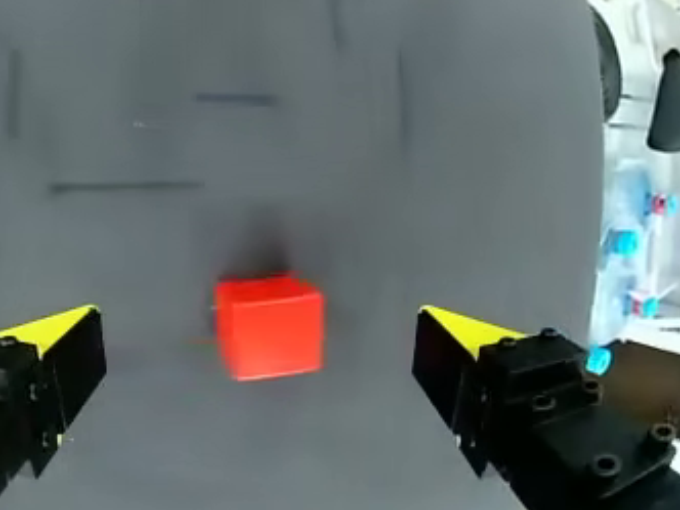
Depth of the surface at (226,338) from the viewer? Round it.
About 15cm.
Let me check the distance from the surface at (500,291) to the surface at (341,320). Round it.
About 10cm.
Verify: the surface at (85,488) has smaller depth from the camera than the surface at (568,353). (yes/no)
No.
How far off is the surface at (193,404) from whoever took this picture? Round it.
About 17cm.
